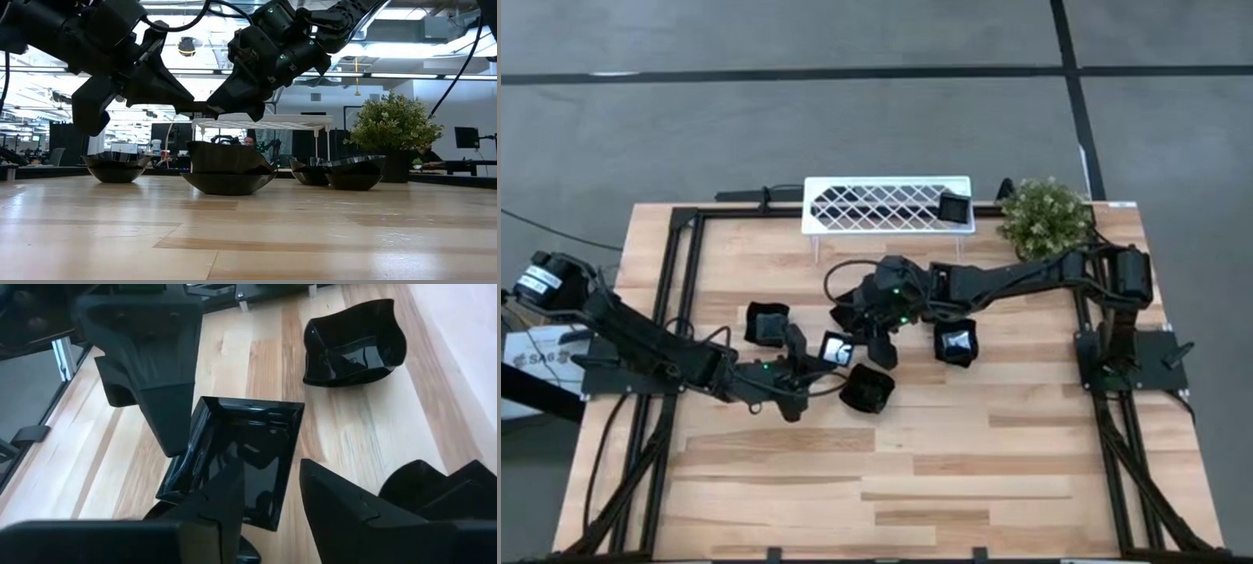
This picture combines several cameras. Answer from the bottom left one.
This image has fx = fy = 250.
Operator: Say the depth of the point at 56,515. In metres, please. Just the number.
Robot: 0.279
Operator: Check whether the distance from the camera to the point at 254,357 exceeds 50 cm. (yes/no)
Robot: no
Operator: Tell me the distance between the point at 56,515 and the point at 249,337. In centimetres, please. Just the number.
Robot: 32.1
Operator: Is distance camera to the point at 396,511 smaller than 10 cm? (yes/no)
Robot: yes
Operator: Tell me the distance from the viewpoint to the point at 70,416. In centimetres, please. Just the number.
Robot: 37.5
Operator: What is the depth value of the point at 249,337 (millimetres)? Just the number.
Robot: 360
